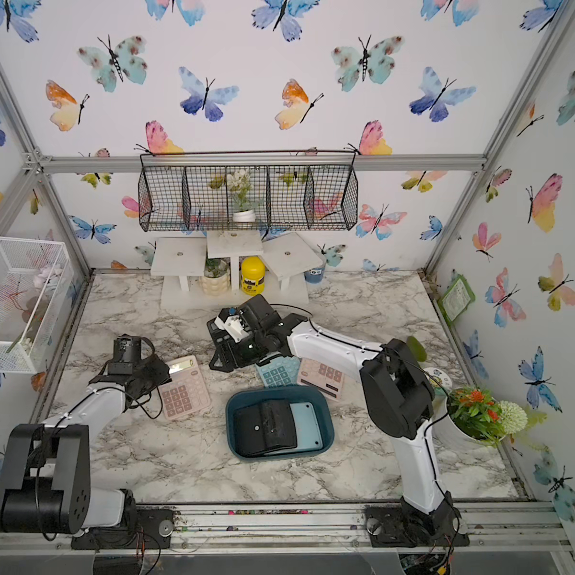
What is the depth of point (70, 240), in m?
1.142
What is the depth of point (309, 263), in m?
1.048
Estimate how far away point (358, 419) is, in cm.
90.9
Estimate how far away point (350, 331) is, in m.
1.073
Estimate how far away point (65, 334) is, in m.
1.132
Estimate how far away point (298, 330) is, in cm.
69.8
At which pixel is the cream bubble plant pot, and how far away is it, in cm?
(215, 280), 109.8 cm
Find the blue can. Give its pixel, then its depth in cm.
(315, 275), 116.9 cm
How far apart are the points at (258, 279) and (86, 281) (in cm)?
62.4
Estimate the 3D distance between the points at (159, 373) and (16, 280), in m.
0.453
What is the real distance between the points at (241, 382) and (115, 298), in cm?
50.4
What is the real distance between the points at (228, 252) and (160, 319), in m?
0.315
